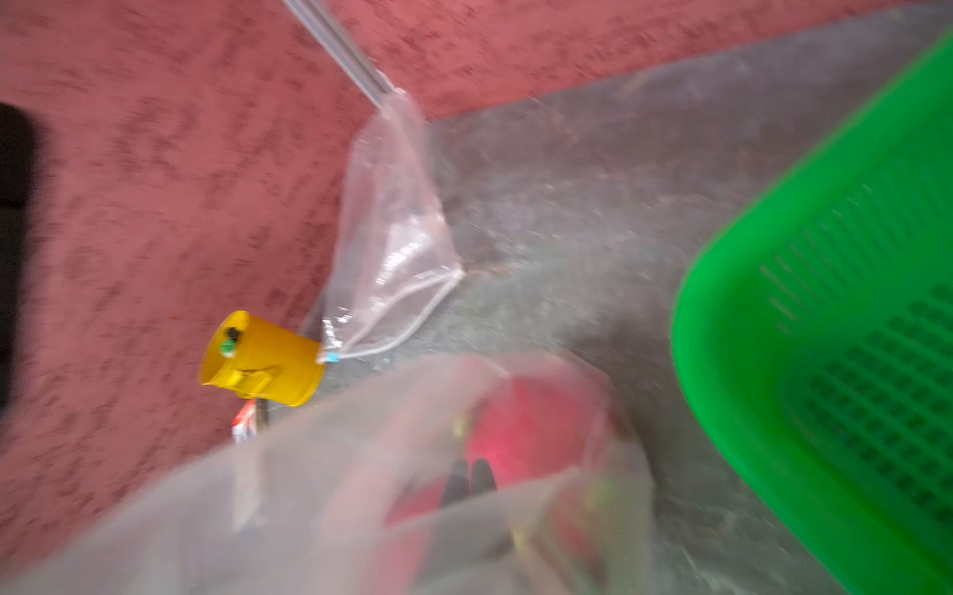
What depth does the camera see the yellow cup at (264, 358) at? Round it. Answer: approximately 42cm
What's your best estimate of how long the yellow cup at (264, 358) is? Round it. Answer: approximately 15cm
